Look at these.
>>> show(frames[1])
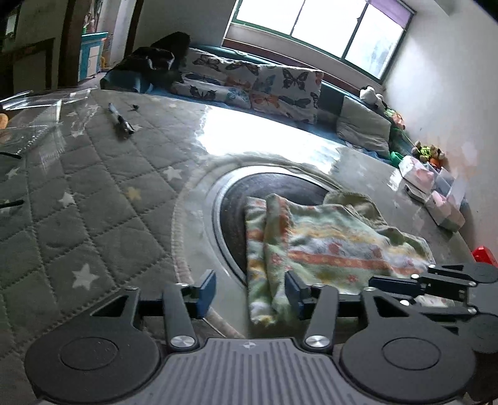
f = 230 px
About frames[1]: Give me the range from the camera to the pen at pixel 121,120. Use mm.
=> 309
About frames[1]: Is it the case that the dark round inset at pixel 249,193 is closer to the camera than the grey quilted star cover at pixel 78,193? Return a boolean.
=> False
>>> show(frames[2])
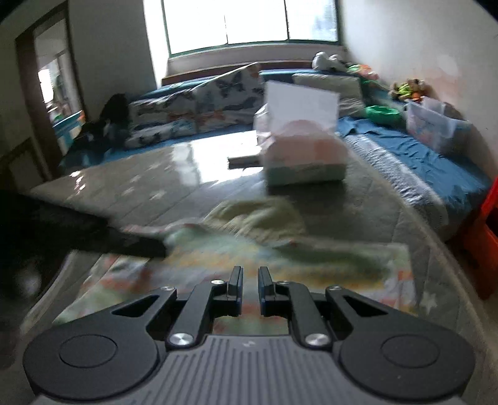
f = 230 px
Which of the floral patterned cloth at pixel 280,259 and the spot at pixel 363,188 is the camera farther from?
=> spot at pixel 363,188
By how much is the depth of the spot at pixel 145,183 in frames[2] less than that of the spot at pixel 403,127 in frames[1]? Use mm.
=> 1620
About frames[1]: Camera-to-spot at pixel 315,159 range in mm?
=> 437
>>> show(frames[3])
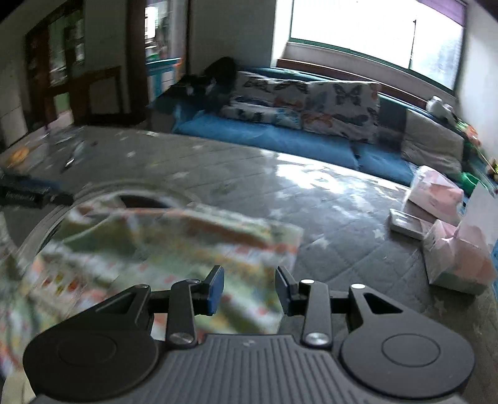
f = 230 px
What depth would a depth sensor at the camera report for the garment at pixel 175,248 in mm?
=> 260
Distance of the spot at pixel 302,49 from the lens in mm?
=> 1939
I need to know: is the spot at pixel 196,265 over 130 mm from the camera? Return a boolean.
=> True
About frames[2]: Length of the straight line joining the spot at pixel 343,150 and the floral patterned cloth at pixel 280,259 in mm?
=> 189
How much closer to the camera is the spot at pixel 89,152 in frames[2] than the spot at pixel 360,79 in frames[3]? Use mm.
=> 454
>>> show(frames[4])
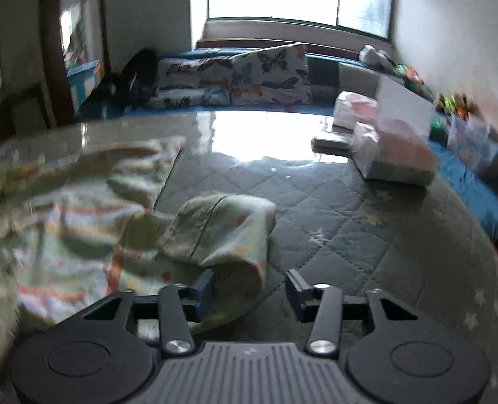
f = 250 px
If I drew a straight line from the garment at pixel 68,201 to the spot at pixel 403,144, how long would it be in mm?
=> 466
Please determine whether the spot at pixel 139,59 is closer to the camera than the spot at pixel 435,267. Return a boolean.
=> False
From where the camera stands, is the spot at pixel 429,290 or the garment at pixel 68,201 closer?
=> spot at pixel 429,290
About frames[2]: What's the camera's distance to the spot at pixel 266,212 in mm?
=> 253
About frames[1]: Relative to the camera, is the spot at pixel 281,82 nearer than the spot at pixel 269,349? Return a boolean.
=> False
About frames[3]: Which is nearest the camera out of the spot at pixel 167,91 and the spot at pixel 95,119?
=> spot at pixel 167,91
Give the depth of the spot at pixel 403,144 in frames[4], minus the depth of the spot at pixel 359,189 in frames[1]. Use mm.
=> -120
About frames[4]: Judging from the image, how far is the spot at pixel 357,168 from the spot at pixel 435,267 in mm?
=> 189
